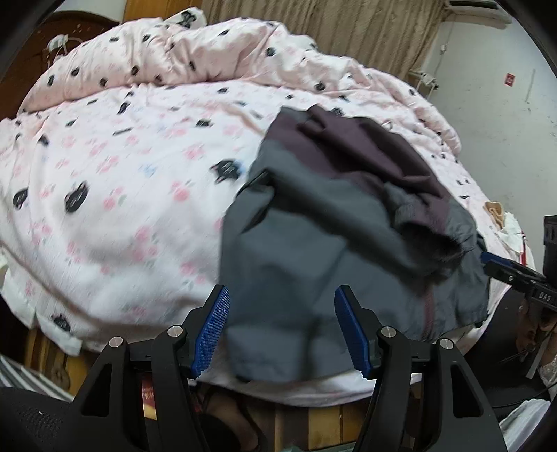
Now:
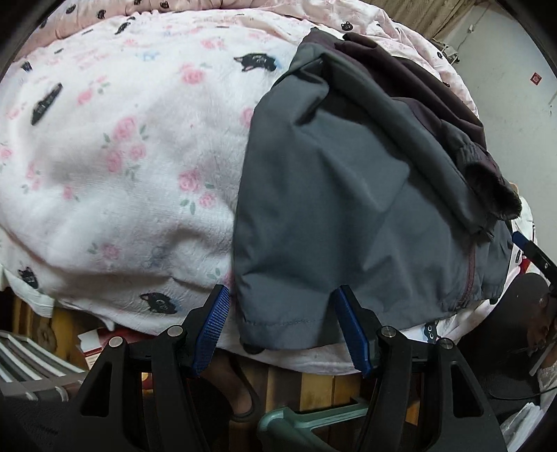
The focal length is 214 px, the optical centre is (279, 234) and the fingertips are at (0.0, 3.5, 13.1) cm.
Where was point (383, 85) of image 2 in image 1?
[335, 162]
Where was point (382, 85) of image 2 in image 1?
[332, 162]
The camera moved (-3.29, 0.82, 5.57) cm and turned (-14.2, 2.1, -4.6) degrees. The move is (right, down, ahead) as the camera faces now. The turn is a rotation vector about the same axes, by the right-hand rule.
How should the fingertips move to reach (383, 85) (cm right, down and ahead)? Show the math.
Same point in image 1: (335, 162)
Lens distortion: too large to triangulate
Depth by eye: about 13.6 cm
Right of the camera: about 9.1 cm
Down from the camera: about -13.0 cm
From the fingertips = (right, down, depth) - fingertips = (9.1, -13.0, 13.6) - (0.0, 3.5, 13.1) = (9.1, -16.5, 0.5) cm
Is that point where the fingertips would close? no
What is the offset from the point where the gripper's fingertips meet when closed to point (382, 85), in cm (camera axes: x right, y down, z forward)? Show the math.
Same point in image 1: (332, 162)
Lens distortion: too large to triangulate
Depth by eye: about 13.6 cm
Right of the camera: about 8.9 cm
Down from the camera: about -13.1 cm
From the fingertips = (right, down, depth) - fingertips = (8.9, -13.1, 13.6) - (0.0, 3.5, 13.1) = (8.9, -16.6, 0.5) cm
Is that point where the fingertips would close? no
